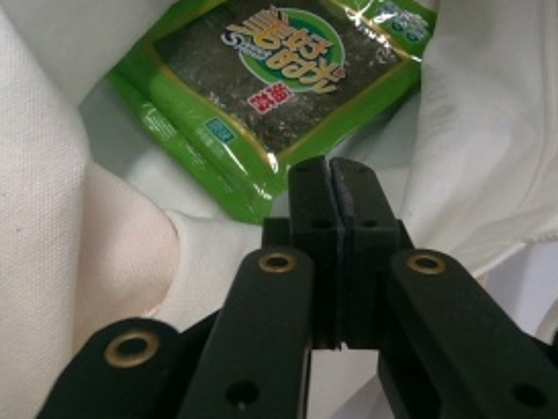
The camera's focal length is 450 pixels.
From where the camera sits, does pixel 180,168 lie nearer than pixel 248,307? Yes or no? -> no
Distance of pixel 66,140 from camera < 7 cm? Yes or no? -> no
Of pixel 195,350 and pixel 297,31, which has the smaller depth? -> pixel 195,350
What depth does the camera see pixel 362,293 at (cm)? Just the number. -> 8.2
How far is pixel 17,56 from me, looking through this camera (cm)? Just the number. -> 9.9
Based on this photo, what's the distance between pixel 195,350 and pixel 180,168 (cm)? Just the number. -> 14.1
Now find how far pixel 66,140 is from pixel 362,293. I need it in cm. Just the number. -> 7.4
